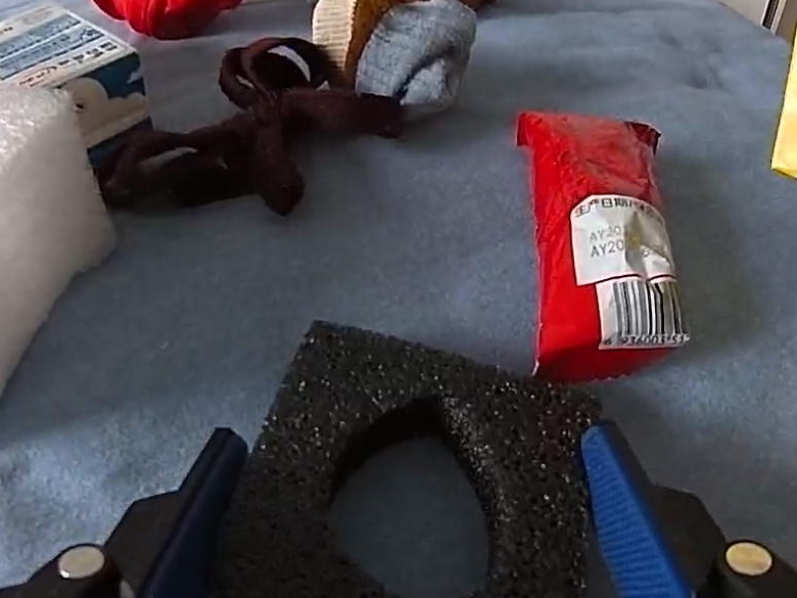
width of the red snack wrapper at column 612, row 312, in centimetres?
3.3

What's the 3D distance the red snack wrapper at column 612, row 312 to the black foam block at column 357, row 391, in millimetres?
56

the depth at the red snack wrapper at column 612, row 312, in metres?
0.130

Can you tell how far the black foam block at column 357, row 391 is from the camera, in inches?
4.9

